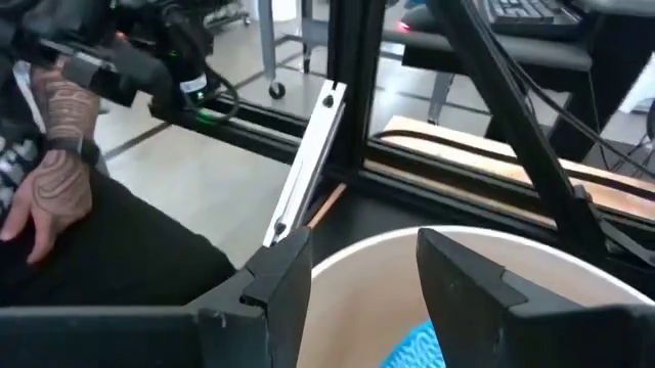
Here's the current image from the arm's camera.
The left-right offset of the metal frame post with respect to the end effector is 27 millimetres left.
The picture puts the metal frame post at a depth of 277 millimetres.
